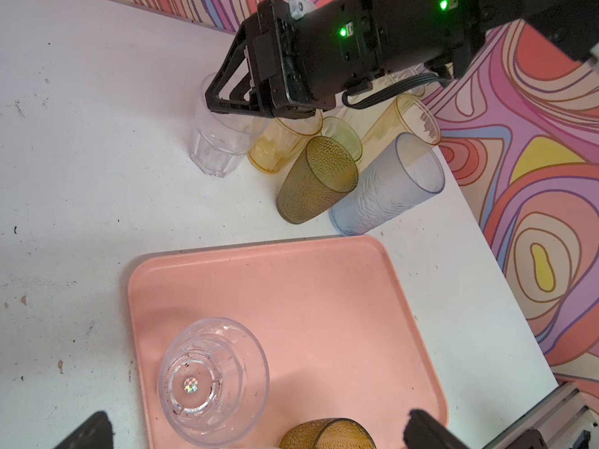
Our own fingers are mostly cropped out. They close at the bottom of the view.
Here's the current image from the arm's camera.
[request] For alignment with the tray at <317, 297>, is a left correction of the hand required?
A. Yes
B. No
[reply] B
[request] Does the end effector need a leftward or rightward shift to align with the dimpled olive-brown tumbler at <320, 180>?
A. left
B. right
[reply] B
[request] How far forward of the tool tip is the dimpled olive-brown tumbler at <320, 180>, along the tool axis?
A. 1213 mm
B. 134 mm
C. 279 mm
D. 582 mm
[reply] C
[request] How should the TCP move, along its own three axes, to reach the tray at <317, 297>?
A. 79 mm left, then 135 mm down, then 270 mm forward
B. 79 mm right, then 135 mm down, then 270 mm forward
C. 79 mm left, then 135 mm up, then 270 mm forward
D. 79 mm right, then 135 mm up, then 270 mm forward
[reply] B
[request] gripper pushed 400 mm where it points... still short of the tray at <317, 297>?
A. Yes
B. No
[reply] B
